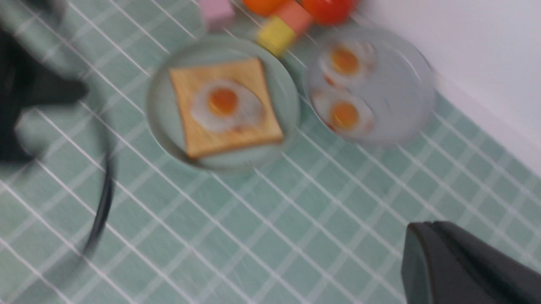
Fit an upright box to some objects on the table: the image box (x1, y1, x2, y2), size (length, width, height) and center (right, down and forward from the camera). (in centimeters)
1. green plate: [146, 35, 300, 174]; [18.6, 17.4, 2.1]; [-5.7, -6.1, 48.7] cm
2. gray plate: [305, 27, 436, 146]; [18.0, 15.9, 1.7]; [14.4, -9.8, 53.6] cm

